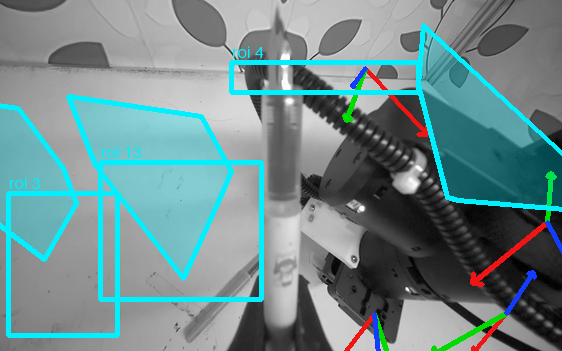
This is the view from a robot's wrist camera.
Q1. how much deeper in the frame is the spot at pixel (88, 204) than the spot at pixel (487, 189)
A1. approximately 176 mm

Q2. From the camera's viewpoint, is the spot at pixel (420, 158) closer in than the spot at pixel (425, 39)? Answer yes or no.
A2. yes

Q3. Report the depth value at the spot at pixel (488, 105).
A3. approximately 591 mm

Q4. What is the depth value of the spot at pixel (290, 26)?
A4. approximately 454 mm

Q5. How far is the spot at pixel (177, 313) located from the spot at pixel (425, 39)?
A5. approximately 843 mm

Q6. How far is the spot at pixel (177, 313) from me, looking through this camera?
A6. approximately 214 mm

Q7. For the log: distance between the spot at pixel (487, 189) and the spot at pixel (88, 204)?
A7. approximately 372 mm

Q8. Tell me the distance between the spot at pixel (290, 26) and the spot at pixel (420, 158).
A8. approximately 498 mm

